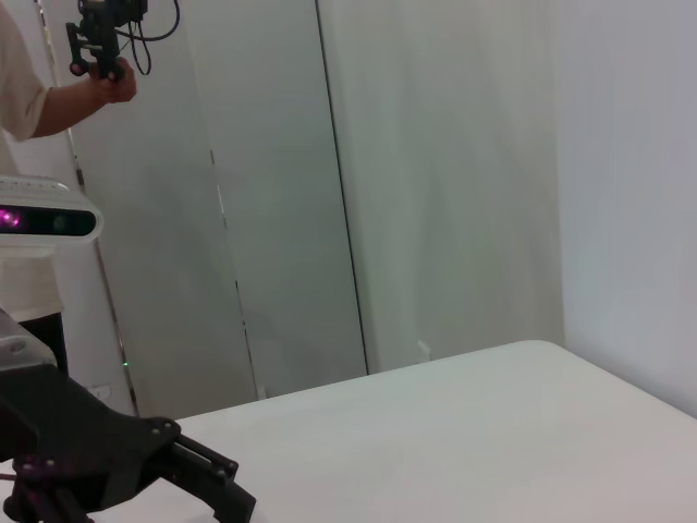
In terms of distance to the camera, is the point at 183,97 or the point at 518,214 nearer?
the point at 518,214

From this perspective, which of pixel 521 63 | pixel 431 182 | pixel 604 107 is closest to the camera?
pixel 604 107

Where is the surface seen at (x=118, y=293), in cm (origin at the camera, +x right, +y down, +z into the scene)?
(-74.9, 9.6, 208.9)

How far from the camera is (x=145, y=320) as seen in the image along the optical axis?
211.8 centimetres

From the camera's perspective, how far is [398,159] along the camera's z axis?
1.39 metres

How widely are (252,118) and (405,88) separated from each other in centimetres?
73.0

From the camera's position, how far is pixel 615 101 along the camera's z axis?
2.016ft

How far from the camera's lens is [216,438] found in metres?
0.64

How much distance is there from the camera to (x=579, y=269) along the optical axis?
0.73 m

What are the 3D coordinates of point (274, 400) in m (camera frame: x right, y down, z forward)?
(-0.087, 0.148, 0.711)

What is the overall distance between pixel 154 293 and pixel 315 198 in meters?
0.60

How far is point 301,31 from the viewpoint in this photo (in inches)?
70.62

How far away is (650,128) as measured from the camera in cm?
57.8

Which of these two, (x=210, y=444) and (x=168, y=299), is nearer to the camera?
(x=210, y=444)

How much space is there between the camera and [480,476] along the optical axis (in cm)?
53.8

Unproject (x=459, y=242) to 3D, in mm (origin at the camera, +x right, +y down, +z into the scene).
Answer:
(184, -37, 1179)

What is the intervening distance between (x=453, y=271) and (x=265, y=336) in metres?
1.03

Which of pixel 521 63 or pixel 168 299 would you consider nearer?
pixel 521 63

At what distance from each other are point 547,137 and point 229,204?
128.5cm

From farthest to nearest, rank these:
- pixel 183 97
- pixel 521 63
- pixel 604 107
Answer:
pixel 183 97 → pixel 521 63 → pixel 604 107

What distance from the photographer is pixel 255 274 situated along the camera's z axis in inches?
80.73

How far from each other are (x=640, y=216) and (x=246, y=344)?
1654 millimetres

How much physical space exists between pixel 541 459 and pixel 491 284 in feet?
1.82
